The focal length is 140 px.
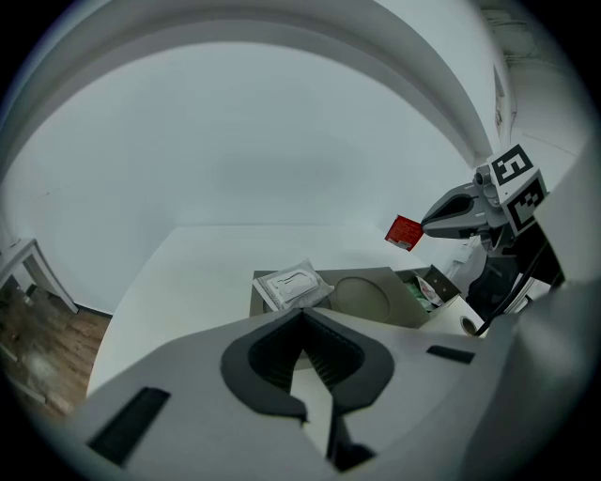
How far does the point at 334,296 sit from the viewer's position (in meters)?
0.175

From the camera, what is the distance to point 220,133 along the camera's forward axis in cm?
29.8

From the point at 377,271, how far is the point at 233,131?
47.8 centimetres

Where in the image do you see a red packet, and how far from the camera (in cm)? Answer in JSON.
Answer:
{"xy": [405, 231], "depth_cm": 21.3}

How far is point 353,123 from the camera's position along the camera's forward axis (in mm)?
365

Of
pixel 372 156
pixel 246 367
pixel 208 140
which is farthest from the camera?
pixel 372 156

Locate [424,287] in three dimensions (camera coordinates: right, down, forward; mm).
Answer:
(294, 114, 265)

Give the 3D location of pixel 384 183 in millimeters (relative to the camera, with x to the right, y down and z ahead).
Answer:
(338, -229, 505)

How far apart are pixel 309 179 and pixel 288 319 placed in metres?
0.424

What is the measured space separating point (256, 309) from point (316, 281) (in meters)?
0.076

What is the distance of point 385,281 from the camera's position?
0.687 feet

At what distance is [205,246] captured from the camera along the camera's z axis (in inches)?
12.74

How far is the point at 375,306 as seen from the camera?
16.7 cm

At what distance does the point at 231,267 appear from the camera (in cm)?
28.3

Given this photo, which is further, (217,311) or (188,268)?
(188,268)

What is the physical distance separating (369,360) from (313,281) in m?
0.122

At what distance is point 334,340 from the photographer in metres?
0.066

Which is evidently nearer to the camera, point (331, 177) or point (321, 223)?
point (331, 177)
